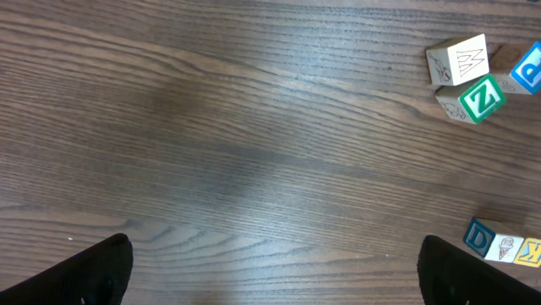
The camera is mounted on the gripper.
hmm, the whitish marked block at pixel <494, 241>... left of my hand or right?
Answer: Right
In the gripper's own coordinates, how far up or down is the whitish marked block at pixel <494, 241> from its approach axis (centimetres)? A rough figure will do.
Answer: Down by 12 cm
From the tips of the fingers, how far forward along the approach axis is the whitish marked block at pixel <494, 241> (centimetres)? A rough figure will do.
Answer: 12 cm
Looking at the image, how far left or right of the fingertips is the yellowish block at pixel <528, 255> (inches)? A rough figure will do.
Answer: Right by 10 in
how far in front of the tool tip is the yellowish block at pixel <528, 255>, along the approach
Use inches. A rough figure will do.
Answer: 5 in
